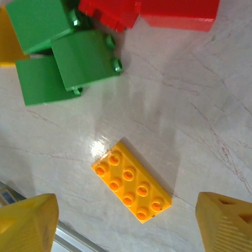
the orange lego @ (132, 187) distance from viewpoint (cm) = 16
